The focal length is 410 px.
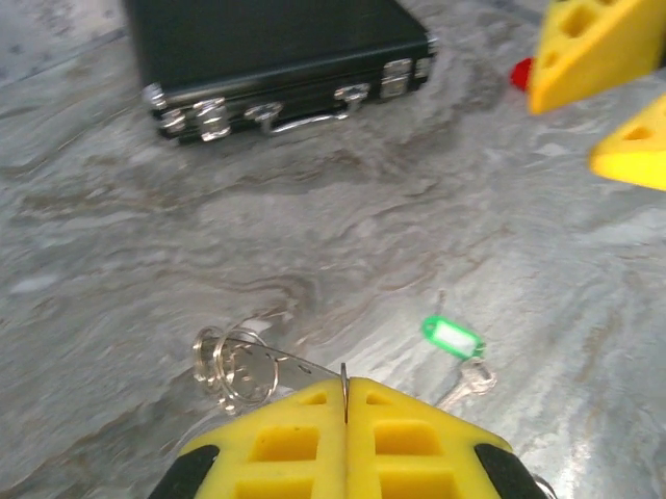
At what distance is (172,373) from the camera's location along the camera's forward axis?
287mm

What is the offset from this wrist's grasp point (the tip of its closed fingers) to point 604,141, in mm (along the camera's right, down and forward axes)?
(88, -71, 42)

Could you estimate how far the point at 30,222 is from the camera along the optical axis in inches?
13.78

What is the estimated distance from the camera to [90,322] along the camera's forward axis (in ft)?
0.997

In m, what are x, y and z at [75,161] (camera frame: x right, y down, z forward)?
(-0.255, -0.086, 0.392)

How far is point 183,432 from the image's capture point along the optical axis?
26.7 centimetres

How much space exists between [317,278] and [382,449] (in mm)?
265

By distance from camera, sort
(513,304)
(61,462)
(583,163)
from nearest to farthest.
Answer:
(61,462)
(513,304)
(583,163)

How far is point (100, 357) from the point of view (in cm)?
29.1

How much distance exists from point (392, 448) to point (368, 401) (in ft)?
0.034

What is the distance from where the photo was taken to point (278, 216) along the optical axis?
0.368 metres

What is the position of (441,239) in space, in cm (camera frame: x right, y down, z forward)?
(9.2, -0.9, 36.4)

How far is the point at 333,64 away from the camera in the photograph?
393 millimetres

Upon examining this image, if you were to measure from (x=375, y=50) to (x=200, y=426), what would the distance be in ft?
1.204

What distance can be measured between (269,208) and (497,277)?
0.688 feet

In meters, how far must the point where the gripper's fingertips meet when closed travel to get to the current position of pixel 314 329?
0.221

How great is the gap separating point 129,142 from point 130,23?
124 mm

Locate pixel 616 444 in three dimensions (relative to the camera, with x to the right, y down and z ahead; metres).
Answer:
(0.191, 0.133, 0.277)

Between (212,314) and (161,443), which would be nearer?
(161,443)

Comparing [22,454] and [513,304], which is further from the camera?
[513,304]

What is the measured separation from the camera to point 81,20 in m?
0.492

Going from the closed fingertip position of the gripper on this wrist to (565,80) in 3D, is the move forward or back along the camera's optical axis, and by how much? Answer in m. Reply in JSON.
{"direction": "forward", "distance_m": 0.057}

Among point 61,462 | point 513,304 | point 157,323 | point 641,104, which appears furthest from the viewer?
point 641,104

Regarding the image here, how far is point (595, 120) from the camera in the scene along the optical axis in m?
0.470

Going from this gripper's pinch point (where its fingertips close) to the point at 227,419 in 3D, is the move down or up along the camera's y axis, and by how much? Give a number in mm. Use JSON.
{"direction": "down", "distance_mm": 79}

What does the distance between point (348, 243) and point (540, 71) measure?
0.225m

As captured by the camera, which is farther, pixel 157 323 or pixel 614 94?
pixel 614 94
